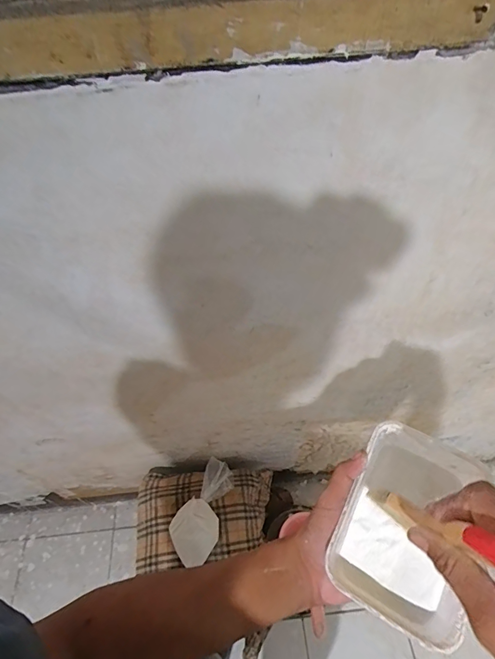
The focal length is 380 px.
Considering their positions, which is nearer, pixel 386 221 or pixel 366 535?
pixel 366 535

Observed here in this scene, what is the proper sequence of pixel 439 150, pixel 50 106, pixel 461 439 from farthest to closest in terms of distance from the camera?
pixel 461 439, pixel 439 150, pixel 50 106

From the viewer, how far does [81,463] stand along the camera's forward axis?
106.5 centimetres

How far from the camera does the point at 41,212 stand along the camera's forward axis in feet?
1.38

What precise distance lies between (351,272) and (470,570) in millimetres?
410

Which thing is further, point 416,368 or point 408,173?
point 416,368

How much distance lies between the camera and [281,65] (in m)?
0.35

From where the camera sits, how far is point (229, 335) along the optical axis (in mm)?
671

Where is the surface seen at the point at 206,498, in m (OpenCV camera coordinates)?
(-0.102, 0.423, 0.955)

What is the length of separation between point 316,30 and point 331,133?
92 millimetres

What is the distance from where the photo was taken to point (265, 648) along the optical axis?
3.480ft

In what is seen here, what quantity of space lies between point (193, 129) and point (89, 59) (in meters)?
0.10

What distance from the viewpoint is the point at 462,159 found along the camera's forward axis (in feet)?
1.43

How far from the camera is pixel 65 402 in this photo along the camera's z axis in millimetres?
774

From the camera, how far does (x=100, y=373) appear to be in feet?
2.33

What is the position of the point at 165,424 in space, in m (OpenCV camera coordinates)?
(-0.193, 0.227, 0.904)

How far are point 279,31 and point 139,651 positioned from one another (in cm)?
53.7

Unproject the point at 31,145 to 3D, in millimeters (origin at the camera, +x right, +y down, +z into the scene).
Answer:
(-210, -179, 370)

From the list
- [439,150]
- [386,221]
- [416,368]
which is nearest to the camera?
[439,150]

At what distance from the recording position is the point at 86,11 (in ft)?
1.01

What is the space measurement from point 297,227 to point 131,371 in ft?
1.38

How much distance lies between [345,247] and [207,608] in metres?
0.44

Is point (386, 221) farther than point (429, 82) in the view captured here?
Yes
